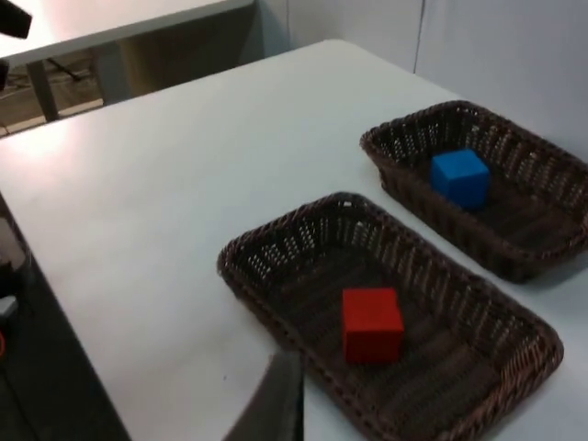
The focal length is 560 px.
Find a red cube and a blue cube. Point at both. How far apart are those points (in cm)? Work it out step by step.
Red cube: pixel (372, 319), depth ≈ 49.5 cm
Blue cube: pixel (460, 176), depth ≈ 64.7 cm
Gap across the image ≈ 18.8 cm
Depth gap = 64.7 − 49.5 = 15.2 cm
Straight-line distance = √(gap across the image² + depth gap²) = √(18.8² + 15.2²) = 24.2 cm
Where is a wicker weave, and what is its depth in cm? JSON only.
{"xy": [479, 353], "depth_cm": 52.6}
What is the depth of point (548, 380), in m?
0.517
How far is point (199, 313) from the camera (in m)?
0.585
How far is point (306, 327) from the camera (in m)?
0.554
